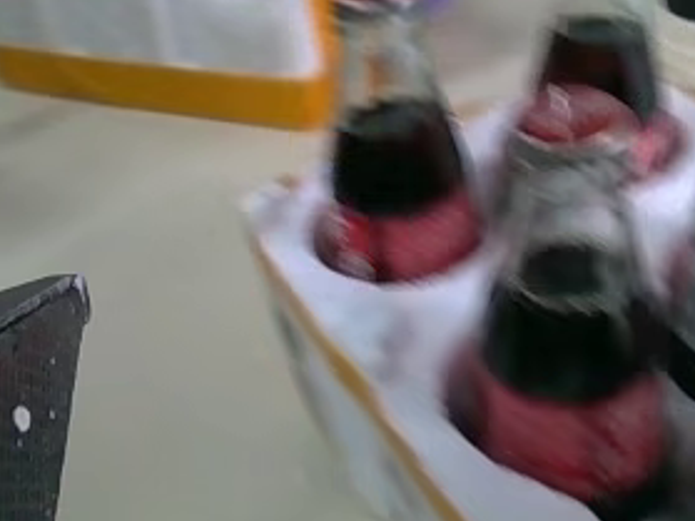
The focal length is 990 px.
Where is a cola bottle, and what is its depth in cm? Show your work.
Location: (402, 220)
Opposite edges: (393, 282), (417, 43)
Size in the image = √((417 - 393)² + (282 - 43)²) = 240 px
True size ≈ 7.4 cm
Depth = focal length · true size / size in the image = 990 · 7.4 / 240 = 30.5 cm
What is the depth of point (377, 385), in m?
0.273
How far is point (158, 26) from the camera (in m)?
0.560
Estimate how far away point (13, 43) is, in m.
0.619
